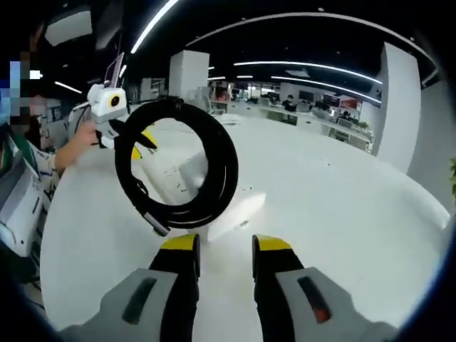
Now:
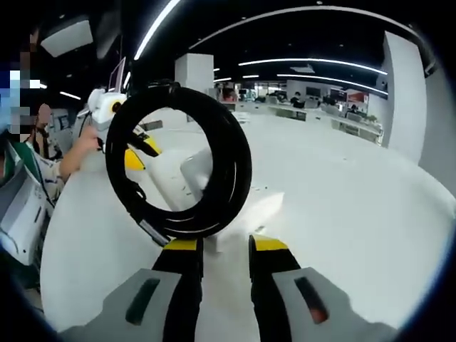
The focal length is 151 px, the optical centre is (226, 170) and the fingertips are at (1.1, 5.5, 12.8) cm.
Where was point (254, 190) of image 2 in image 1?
[240, 190]
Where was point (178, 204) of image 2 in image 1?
[174, 201]
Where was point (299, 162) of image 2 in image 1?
[284, 166]
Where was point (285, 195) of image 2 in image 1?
[267, 196]
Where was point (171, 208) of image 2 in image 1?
[166, 202]
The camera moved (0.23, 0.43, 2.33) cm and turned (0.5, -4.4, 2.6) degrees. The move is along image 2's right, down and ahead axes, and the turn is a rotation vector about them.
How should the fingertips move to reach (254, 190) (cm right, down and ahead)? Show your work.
Same point in image 1: (240, 190)
Lens distortion: small
With the camera's turn undone = (240, 190) rotated by (-0.5, 4.4, -2.6) degrees = (253, 191)
Parallax in x = 253 - 254 = -1 px, too small to triangulate
Depth by eye ~ 14.3 cm
Right of the camera = (x - centre x) * depth / focal length = (254 - 226) * 14.3 / 151 = 2.7 cm
Down from the camera = (y - centre y) * depth / focal length = (190 - 170) * 14.3 / 151 = 1.9 cm
Offset = (right, down, depth) - fingertips = (2.7, 1.9, 14.3) - (1.1, 5.5, 12.8) = (1.6, -3.6, 1.5) cm
Between the fingers? no
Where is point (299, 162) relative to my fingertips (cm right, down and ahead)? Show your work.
Same point in image 1: (284, 166)
Lens distortion: small
With the camera's turn undone = (284, 166) rotated by (-0.5, 4.4, -2.6) degrees = (297, 164)
Parallax in x = 297 - 299 = -2 px, too small to triangulate
Depth by eye ~ 29.7 cm
Right of the camera ~ 15.7 cm
Down from the camera ~ -1.6 cm
Offset = (right, down, depth) - fingertips = (15.7, -1.6, 29.7) - (1.1, 5.5, 12.8) = (14.6, -7.1, 16.9) cm
Between the fingers? no
